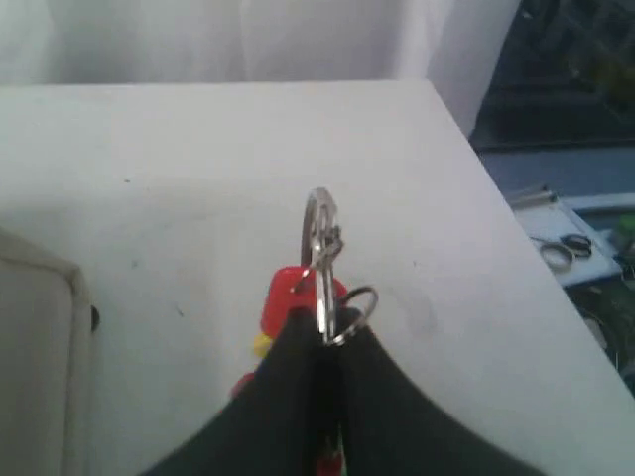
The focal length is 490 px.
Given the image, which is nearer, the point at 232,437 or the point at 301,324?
the point at 232,437

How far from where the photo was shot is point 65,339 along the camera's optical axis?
14.20 inches

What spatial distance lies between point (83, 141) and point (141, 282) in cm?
24.0

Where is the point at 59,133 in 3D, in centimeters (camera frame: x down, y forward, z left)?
(-10.2, 59.0, 30.8)

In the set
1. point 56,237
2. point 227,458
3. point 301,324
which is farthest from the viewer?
point 56,237

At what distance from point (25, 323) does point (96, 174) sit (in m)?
0.230

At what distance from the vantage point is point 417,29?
750 mm

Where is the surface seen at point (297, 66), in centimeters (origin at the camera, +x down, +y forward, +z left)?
(-23.4, 75.5, 3.0)

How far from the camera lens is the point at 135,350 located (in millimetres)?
385

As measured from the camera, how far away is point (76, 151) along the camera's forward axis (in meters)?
0.566

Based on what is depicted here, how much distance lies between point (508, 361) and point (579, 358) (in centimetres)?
6.0

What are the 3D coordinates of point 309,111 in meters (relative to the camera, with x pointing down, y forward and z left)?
(-0.144, 0.656, 0.010)

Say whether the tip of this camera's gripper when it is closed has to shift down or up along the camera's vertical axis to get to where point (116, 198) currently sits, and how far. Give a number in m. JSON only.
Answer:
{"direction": "up", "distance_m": 0.054}

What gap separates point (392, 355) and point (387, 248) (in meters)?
0.119

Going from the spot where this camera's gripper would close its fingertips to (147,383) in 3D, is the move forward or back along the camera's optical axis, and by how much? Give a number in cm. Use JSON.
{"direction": "forward", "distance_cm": 24.5}

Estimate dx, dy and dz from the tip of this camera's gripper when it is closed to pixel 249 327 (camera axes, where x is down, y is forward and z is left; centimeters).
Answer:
(5.7, 28.5, 5.7)

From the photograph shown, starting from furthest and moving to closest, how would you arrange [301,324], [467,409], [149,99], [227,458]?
[149,99]
[467,409]
[301,324]
[227,458]

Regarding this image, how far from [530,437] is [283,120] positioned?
0.448 metres

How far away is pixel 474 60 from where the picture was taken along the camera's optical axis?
2.675ft

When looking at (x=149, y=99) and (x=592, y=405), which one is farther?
(x=149, y=99)

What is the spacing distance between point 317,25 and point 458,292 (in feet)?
1.504

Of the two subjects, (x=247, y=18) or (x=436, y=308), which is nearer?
(x=436, y=308)

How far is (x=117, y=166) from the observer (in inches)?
21.67

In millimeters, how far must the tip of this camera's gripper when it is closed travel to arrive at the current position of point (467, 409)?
288

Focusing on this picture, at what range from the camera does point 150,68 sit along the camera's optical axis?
71.5 cm

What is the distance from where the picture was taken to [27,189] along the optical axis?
514 millimetres

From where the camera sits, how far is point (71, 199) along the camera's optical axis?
50.6 cm
